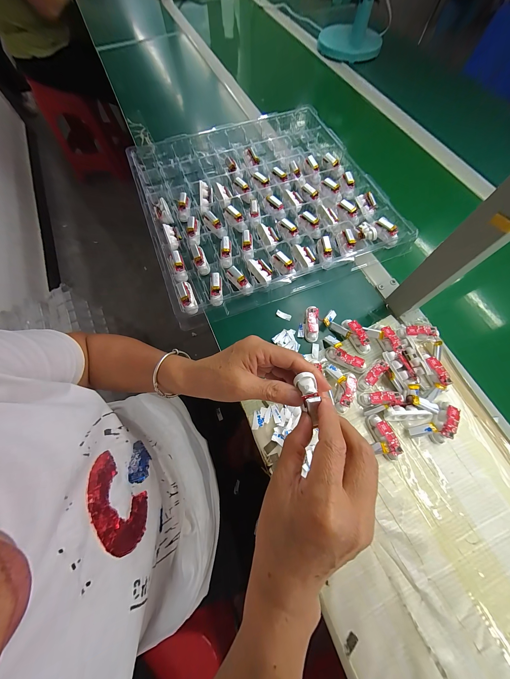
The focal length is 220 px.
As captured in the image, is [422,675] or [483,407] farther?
[483,407]

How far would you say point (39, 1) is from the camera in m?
0.94

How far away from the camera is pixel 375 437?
0.31 meters

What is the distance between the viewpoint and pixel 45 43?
3.350ft

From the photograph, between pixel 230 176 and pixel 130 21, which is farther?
pixel 130 21

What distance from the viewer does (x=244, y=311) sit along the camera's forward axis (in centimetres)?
38.8

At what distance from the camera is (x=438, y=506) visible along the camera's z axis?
28.5 centimetres

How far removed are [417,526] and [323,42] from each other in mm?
1289

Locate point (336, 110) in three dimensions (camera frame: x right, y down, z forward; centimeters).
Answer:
(31.5, -89.0, 85.9)

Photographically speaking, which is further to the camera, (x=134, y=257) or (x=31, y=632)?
(x=134, y=257)

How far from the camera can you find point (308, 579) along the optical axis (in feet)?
0.49

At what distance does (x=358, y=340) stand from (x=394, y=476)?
193 mm

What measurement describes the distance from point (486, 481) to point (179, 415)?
473 millimetres

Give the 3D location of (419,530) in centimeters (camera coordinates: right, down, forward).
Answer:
(20.6, 23.8, 27.6)

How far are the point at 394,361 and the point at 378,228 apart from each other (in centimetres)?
27.3

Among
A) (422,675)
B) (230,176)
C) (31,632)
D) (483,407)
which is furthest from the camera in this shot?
(230,176)

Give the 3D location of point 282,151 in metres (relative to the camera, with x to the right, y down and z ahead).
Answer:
(0.067, -0.456, 0.536)

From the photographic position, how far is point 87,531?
187 mm

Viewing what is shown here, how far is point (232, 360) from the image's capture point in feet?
0.71

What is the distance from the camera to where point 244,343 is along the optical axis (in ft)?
0.73

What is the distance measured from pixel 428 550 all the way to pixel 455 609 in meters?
0.06

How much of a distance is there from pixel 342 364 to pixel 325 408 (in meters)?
0.18

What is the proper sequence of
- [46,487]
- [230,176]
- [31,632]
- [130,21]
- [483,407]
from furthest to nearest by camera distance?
[130,21]
[230,176]
[483,407]
[46,487]
[31,632]
